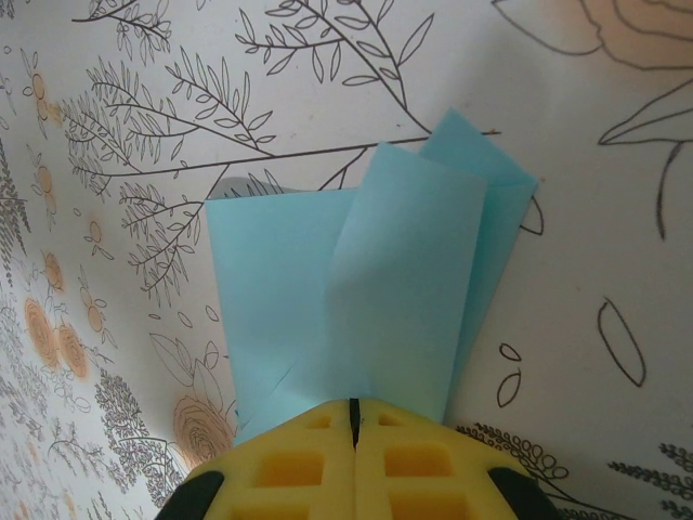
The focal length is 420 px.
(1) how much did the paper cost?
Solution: can't tell that from the photo
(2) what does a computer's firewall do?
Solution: it filters network traffic to block connections that aren't allowed.
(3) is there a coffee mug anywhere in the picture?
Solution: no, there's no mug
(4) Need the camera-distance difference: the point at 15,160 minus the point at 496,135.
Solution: 125 mm.
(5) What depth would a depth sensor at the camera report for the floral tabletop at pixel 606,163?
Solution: 56 mm.
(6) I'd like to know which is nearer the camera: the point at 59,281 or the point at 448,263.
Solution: The point at 448,263.
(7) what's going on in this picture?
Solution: a yellow gripper is at a folded piece of light blue paper, or something like it, on a white surface printed with leafy branches and orange flowers.
